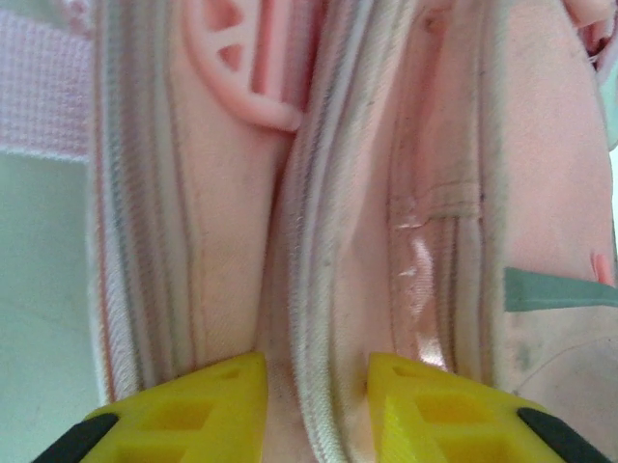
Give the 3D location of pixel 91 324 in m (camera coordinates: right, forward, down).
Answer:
(-0.057, 0.098, 0.024)

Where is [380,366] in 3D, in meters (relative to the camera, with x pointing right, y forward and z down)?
(0.015, 0.081, 0.029)

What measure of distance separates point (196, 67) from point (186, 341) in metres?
0.054

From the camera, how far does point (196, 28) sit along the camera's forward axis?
0.069m

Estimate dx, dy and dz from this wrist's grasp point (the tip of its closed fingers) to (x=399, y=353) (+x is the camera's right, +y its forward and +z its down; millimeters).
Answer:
(22, 8, -2)

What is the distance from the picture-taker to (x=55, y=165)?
8.6 centimetres

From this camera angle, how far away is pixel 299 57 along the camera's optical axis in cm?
8.1

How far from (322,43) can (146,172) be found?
0.044 metres

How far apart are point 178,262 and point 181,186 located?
0.015 meters

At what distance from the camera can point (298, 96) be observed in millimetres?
83

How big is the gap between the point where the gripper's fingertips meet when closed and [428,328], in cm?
3.1

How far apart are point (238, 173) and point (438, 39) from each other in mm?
61

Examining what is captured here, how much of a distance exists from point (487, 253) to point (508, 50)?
5.0cm

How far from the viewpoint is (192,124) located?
0.072 meters

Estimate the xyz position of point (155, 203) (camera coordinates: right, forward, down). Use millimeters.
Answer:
(-29, 71, -5)

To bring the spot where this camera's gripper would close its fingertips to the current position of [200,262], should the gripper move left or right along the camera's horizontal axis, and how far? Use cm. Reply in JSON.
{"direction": "left", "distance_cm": 2.4}

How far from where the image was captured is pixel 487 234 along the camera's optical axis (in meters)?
0.090

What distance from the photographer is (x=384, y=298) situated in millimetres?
99

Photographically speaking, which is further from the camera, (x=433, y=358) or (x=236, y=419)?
(x=433, y=358)

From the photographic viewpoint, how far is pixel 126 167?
0.068m

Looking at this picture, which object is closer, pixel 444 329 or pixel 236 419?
pixel 236 419

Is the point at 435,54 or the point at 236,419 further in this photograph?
the point at 435,54

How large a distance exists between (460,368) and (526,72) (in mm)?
77

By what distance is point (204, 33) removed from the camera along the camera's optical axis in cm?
7.0
